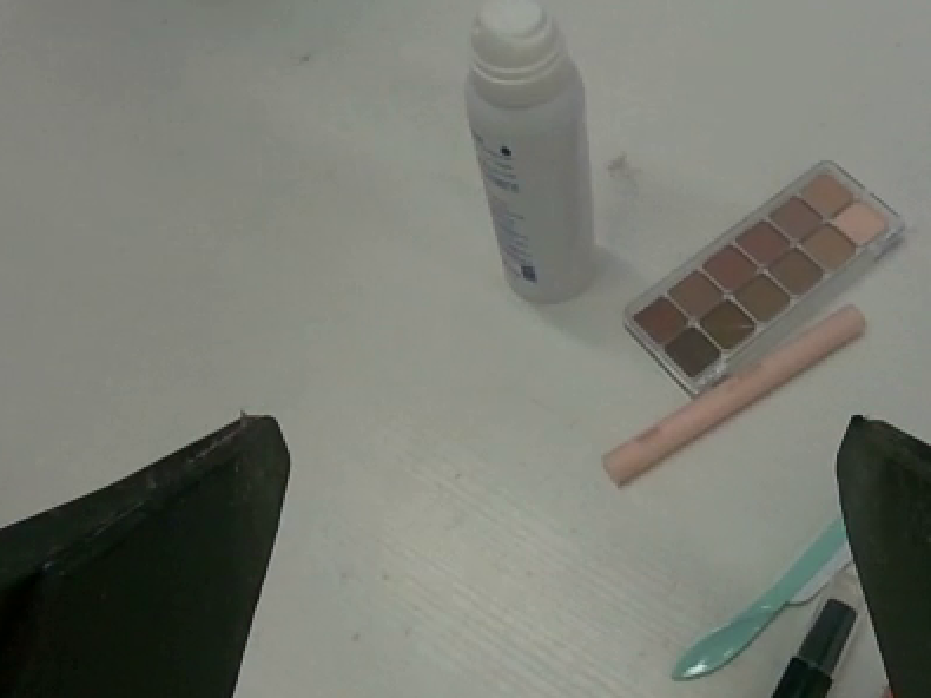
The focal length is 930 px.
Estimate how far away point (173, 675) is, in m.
0.107
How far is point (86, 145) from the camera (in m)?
0.494
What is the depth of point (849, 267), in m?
0.419
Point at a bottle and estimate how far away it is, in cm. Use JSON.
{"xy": [524, 93], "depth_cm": 31.0}
